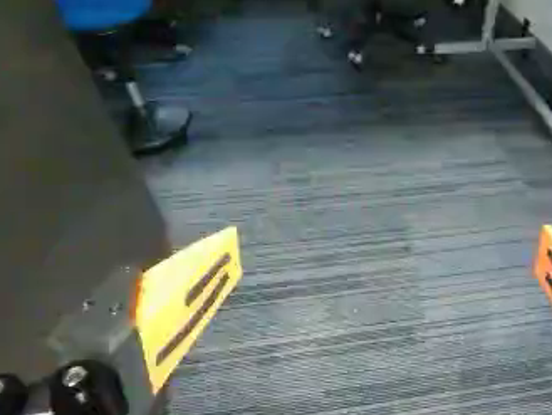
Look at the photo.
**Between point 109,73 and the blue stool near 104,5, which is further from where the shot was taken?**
point 109,73

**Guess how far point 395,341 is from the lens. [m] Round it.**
1.01 m

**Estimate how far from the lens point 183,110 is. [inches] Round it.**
67 in

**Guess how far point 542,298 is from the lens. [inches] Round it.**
39 in

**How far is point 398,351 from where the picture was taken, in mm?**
993 mm

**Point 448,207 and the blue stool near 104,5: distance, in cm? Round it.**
122 cm

